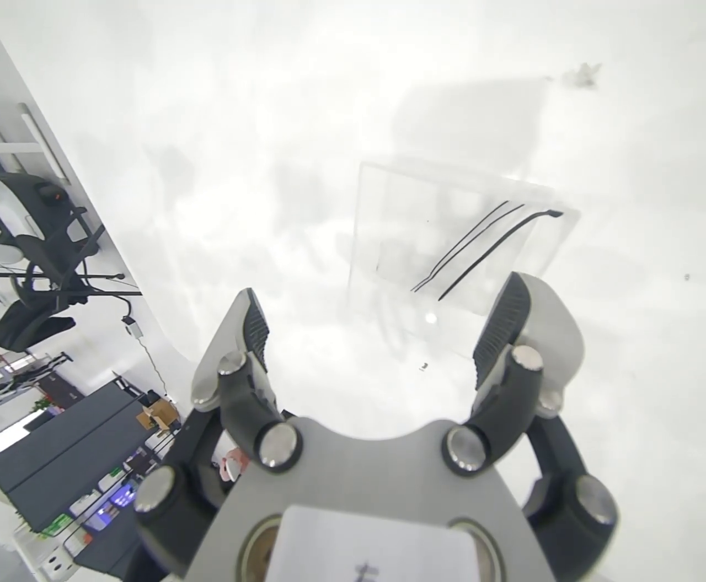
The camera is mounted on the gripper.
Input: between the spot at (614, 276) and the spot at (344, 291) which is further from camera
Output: spot at (344, 291)
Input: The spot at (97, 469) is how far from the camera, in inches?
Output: 124.7
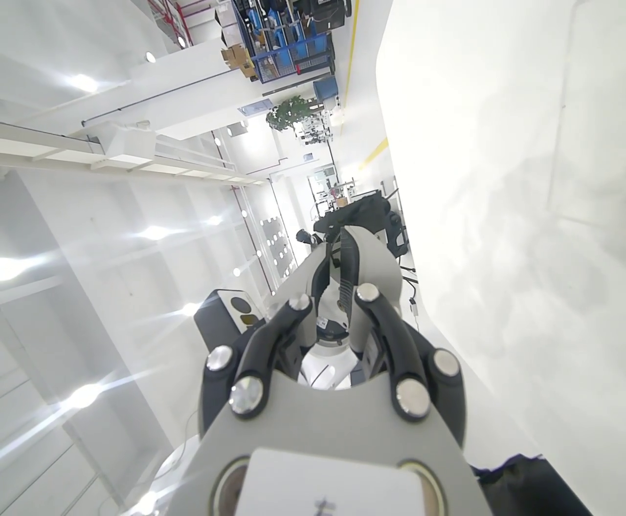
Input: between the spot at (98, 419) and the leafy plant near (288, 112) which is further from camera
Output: leafy plant near (288, 112)
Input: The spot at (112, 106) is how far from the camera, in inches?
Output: 166.4
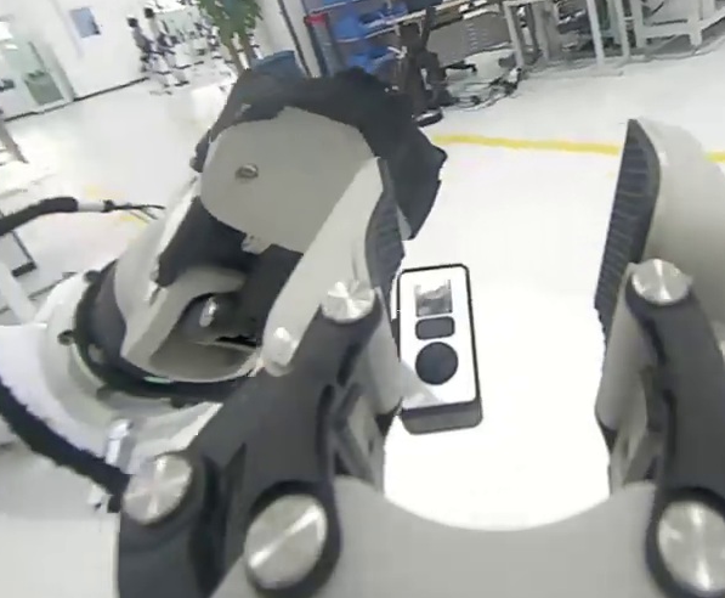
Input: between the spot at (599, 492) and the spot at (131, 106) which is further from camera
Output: spot at (131, 106)
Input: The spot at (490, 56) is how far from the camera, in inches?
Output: 155.9
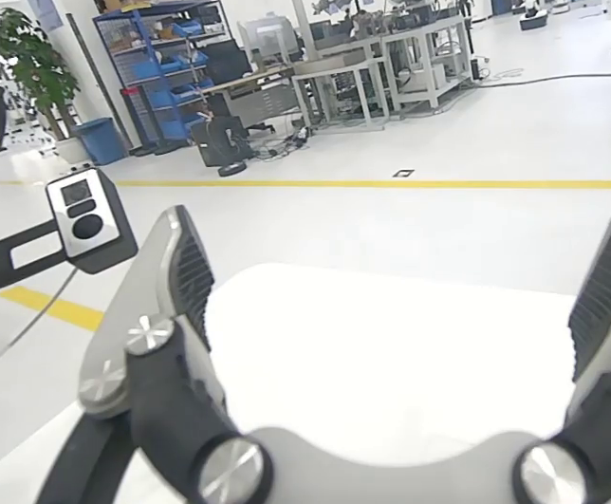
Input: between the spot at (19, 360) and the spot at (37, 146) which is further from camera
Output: spot at (37, 146)
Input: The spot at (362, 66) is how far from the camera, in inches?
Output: 146.8
